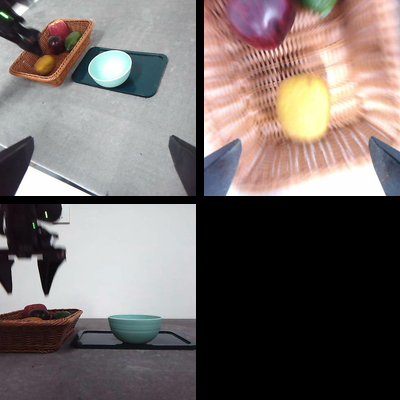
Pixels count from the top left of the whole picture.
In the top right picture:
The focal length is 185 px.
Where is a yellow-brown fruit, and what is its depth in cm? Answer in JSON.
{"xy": [303, 106], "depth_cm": 17.8}
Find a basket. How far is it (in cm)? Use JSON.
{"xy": [364, 82], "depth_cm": 20.0}
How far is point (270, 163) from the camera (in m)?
0.213
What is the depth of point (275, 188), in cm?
19.1
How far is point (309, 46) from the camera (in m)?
0.213
